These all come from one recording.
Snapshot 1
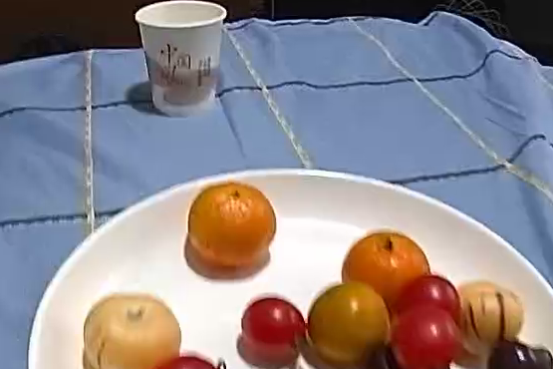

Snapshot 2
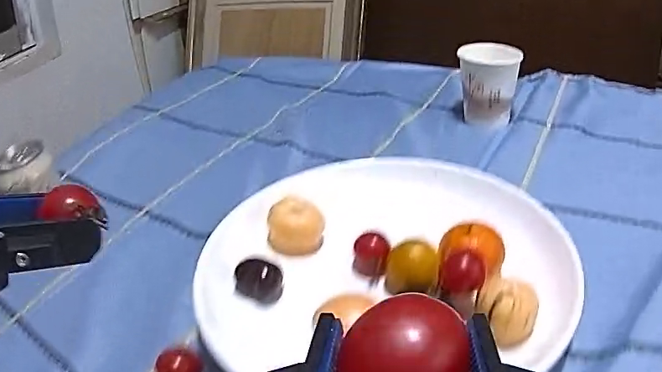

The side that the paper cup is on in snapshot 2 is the right.
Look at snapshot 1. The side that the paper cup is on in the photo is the left.
